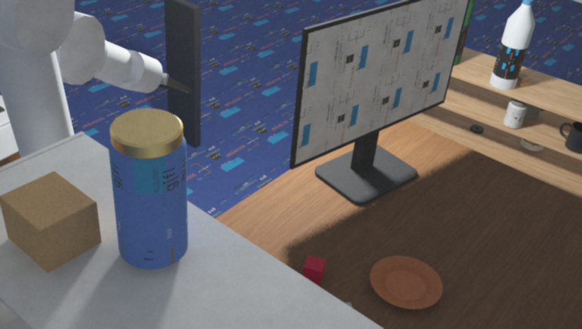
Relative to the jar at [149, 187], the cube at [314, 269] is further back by 0.69m.
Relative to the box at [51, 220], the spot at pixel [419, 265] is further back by 0.72m.
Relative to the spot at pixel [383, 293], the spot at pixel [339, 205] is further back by 0.23m.
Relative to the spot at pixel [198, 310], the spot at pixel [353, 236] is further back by 0.80m.
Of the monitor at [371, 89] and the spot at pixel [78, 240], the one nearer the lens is the spot at pixel [78, 240].
